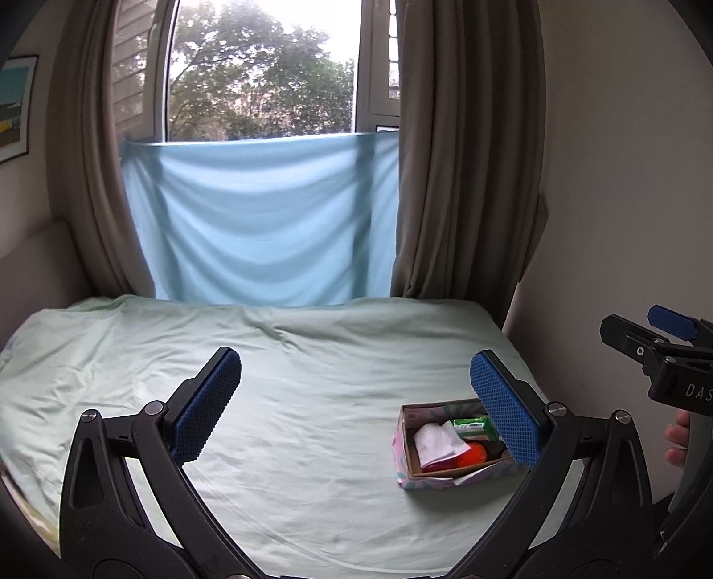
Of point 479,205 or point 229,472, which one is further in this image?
point 479,205

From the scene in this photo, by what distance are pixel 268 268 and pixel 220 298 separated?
284 mm

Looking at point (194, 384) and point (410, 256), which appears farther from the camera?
point (410, 256)

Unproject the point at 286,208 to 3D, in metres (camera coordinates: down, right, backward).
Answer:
(-0.272, -0.250, -0.989)

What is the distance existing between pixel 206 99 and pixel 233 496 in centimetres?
135.6

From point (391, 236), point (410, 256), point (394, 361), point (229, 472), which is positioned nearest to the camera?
point (229, 472)

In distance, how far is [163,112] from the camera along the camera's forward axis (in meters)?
0.83

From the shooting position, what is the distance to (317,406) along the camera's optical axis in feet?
2.06

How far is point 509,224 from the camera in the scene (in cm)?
86.3

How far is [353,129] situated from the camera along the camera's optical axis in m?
0.96

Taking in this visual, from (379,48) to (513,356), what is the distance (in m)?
1.24

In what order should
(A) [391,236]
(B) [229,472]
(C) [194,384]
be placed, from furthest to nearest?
(A) [391,236], (B) [229,472], (C) [194,384]

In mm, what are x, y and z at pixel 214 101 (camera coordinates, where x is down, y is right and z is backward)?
(-757, -582, -859)

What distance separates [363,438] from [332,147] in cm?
93.4

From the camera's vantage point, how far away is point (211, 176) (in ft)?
2.97

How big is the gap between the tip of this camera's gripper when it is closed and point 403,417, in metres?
0.46

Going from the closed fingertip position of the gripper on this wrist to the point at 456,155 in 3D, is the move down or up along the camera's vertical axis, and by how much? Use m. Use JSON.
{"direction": "up", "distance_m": 0.432}

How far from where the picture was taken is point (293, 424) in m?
0.57

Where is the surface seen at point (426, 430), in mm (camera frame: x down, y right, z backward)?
(323, 159, -503)

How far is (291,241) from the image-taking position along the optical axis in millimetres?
1043

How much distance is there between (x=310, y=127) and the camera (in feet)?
3.12

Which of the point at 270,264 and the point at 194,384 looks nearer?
the point at 194,384

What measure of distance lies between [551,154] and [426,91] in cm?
48.4

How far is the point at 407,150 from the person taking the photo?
2.540 feet

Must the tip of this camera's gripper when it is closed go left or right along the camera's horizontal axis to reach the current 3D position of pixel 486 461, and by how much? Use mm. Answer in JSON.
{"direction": "right", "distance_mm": 280}

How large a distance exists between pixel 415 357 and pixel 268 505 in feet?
1.93

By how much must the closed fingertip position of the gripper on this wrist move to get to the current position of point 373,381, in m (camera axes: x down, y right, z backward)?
(0.245, 0.060, -0.587)
